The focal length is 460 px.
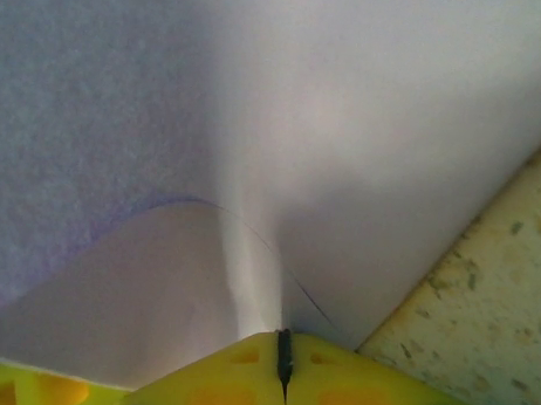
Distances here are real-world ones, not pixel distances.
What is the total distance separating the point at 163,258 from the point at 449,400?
5.1 cm

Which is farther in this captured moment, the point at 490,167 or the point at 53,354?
the point at 53,354

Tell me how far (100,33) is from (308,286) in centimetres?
5.1

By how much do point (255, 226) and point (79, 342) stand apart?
0.04 meters

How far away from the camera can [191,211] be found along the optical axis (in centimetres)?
8.0

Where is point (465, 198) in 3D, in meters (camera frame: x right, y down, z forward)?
(0.022, 0.000, 0.051)

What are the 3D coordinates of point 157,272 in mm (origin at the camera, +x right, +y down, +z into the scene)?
(-20, 13, 84)

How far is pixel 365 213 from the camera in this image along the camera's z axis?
0.205 ft

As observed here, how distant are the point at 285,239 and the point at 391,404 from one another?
0.03 m

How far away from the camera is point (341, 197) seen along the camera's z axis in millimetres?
64

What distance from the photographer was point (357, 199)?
6.2cm

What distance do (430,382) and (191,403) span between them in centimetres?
3.5

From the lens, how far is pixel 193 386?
0.07 meters

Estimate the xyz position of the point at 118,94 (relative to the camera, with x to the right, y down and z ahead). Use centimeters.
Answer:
(-2.1, -1.5, 6.4)

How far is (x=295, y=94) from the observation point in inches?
2.42

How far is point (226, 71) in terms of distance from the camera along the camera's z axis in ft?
0.21

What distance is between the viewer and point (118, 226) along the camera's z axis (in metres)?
0.08

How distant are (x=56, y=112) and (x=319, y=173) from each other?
0.04m

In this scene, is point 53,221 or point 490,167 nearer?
point 490,167

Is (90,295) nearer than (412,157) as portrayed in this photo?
No

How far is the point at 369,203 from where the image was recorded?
6.1 centimetres
